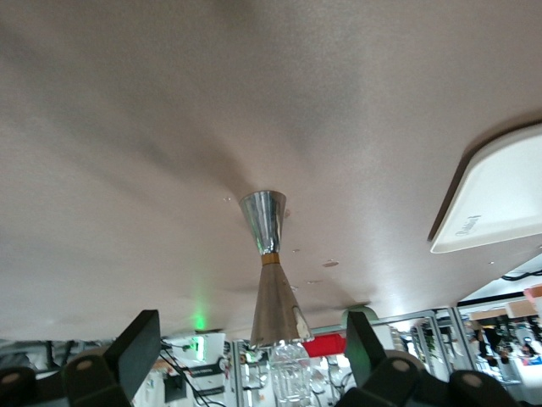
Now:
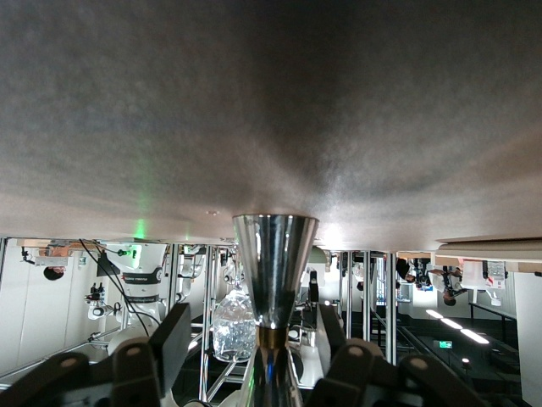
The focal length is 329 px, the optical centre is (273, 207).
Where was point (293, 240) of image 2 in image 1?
[270, 205]
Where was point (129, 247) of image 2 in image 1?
[191, 340]
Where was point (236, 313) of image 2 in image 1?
[288, 356]
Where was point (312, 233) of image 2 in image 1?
[281, 202]
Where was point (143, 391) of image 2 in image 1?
on the gripper
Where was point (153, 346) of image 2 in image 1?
on the gripper
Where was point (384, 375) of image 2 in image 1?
on the gripper
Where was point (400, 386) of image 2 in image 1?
on the gripper
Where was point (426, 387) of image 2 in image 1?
on the gripper
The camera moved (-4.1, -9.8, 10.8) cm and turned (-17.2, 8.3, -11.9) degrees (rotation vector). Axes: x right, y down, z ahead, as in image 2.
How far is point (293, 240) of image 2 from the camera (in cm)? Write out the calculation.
In image 1: (270, 205)
Lens distortion: small
With the camera's turn undone = (270, 205) rotated by (17.2, -8.3, 11.9) degrees = (232, 97)
Disparity in y = 97 − 240 = -143 px
Pixels from centre = 97 − 207 = -110 px
Depth = (focal length × move down − pixels from centre × move ahead) / disparity = (329 × (-9.8) − (-110) × 10.8) / (-143) = (-3224.2 − (-1188)) / (-143) = -2036.2 / (-143) = 14.2 cm
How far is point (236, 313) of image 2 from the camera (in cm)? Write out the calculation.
In image 1: (288, 356)
Lens distortion: small
With the camera's turn undone = (288, 356) rotated by (17.2, -8.3, 11.9) degrees = (222, 245)
Disparity in y = 245 − 313 = -68 px
Pixels from centre = 245 − 207 = 38 px
Depth = (focal length × move down − pixels from centre × move ahead) / disparity = (329 × (-9.8) − 38 × 10.8) / (-68) = (-3224.2 − 410.4) / (-68) = -3634.6 / (-68) = 53.4 cm
